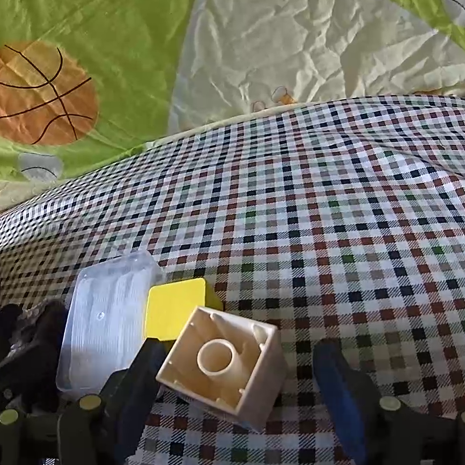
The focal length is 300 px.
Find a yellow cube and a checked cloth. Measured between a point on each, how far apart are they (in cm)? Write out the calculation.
Yellow cube: at (171, 304), depth ≈ 12.9 cm
Checked cloth: at (433, 234), depth ≈ 14.8 cm
Offset in the image plane ≈ 15.0 cm
Depth offset = 14.8 - 12.9 = 1.9 cm
Straight-line distance = √(offset in the image plane² + depth offset²) = √(15.0² + 1.9²) = 15.1 cm
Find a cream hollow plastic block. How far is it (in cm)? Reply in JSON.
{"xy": [225, 362], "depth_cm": 9.7}
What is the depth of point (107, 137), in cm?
30.1
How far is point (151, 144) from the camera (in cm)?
32.0
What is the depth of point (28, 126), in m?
0.257
